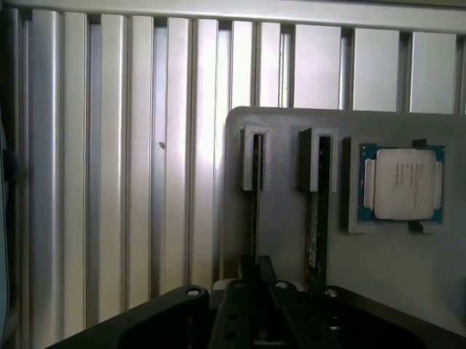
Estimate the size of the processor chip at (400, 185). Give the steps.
Actual size: about 4.2 cm
Opposite edges: (400, 219), (402, 148)
Apparent size = sqrt((402 - 400)^2 + (219 - 148)^2) = 71 px
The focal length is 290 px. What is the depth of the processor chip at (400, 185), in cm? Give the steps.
Depth = focal length * actual size / apparent size = 290 * 4.2 / 71 = 17.2 cm
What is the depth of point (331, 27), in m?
0.185
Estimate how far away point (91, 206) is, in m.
0.180
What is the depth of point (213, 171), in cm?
18.4
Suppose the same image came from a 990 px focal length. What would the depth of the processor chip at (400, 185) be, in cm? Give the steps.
Depth = focal length * actual size / apparent size = 990 * 4.2 / 71 = 58.6 cm
